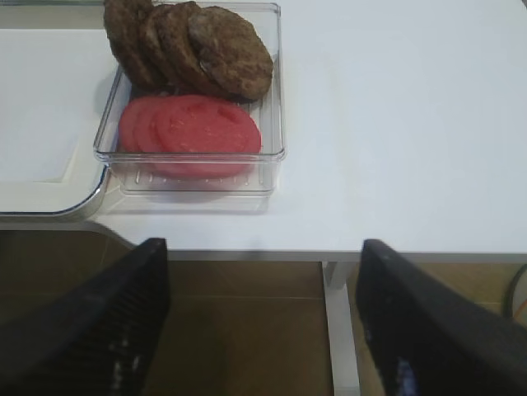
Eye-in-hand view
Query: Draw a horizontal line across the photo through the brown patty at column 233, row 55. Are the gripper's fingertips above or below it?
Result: The gripper's fingertips appear below the brown patty at column 233, row 55 in the photo.
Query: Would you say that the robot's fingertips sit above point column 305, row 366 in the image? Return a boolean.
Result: True.
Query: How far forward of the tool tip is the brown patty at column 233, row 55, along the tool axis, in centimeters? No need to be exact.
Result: Estimated 26 centimeters.
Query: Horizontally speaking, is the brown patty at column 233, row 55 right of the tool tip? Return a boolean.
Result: false
